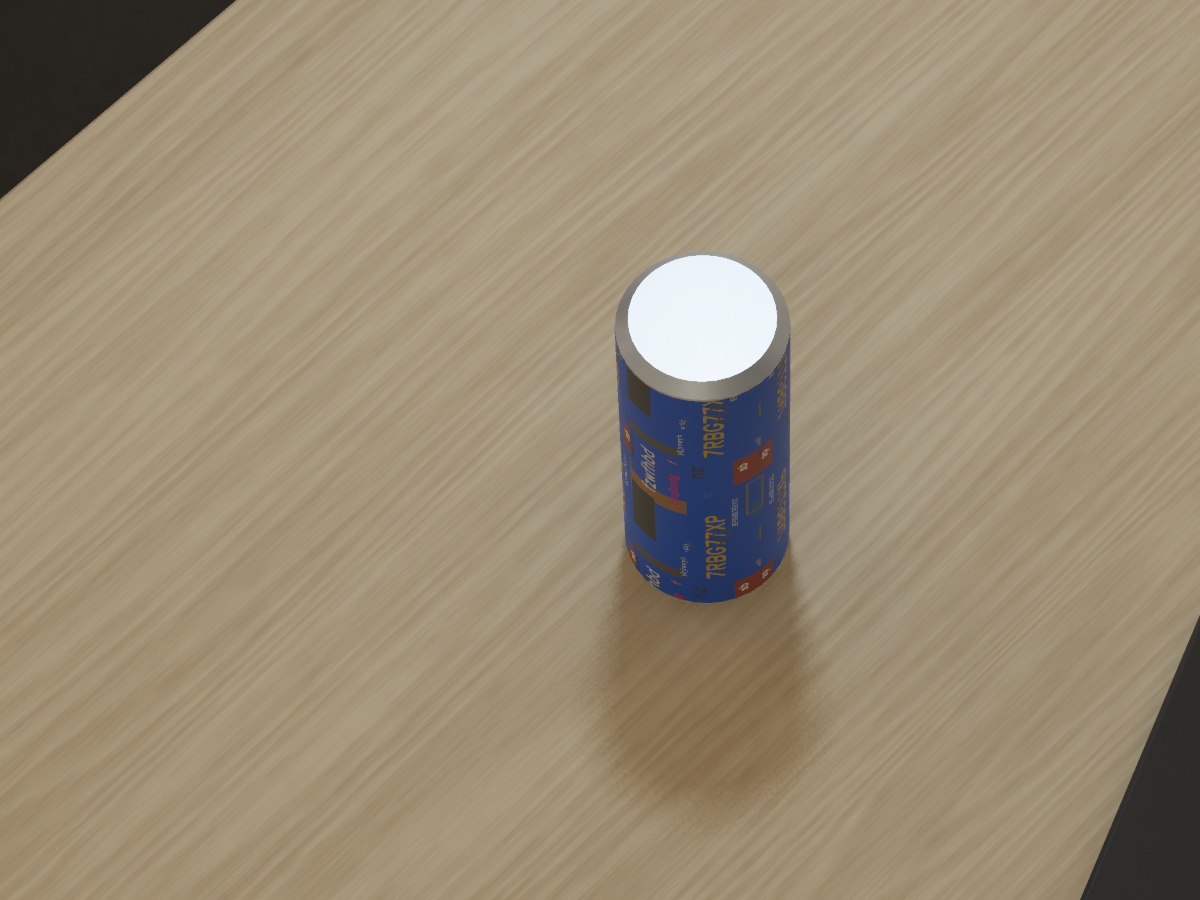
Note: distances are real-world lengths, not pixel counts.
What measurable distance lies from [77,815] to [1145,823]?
335 mm

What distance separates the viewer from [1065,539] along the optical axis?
1.63 meters

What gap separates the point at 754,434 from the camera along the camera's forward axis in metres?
1.53

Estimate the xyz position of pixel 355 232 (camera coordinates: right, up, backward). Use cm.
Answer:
(-8.2, 7.3, -169.6)

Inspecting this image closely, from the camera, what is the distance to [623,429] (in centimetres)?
155.5

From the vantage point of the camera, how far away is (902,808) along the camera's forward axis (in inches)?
62.16

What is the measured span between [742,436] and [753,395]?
0.02m

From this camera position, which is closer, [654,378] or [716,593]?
[654,378]

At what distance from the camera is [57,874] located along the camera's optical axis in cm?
157.6

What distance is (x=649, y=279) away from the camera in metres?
1.52

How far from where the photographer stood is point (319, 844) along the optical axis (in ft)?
5.18

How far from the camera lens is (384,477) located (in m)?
1.65

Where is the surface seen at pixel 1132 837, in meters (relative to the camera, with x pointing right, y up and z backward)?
(0.165, -0.120, -1.562)

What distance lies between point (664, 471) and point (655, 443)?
0.048 feet

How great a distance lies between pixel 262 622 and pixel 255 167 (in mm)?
177
